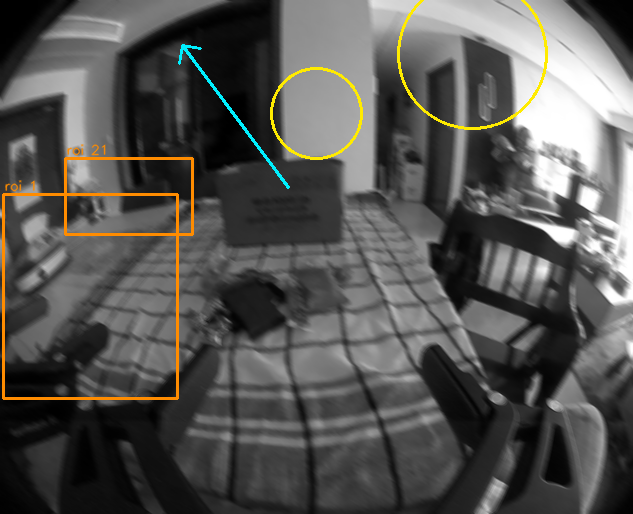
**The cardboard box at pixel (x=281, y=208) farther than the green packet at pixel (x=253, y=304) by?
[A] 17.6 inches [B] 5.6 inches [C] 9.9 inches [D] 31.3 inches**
[B]

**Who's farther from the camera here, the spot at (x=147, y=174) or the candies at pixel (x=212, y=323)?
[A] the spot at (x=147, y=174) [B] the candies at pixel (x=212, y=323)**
[A]

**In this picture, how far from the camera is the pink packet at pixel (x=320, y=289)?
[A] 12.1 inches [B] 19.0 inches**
[A]

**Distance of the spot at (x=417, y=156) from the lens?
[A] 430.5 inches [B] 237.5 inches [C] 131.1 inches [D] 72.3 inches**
[C]

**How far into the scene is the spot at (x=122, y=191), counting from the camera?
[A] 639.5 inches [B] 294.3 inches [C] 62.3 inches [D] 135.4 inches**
[C]

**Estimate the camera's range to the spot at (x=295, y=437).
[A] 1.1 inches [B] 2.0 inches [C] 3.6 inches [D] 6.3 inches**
[D]

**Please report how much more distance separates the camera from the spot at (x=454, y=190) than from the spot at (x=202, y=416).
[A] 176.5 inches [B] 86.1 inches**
[B]

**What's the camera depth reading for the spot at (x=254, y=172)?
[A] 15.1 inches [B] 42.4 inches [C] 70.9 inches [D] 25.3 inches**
[A]

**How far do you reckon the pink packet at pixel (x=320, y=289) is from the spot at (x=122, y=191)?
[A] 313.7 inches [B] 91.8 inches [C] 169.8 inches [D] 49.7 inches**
[B]

